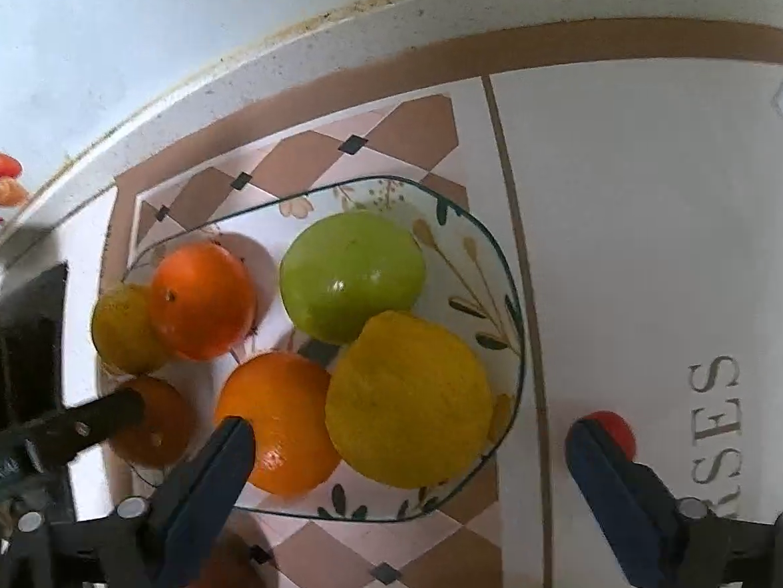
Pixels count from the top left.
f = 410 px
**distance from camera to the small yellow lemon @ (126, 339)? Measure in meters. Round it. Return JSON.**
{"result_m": 0.19}

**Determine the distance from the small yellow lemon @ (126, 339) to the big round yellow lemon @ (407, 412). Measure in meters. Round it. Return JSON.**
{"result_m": 0.17}

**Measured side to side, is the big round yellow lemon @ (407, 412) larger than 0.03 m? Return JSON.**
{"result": true}

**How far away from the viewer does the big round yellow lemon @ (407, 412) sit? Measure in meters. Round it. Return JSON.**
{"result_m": 0.13}

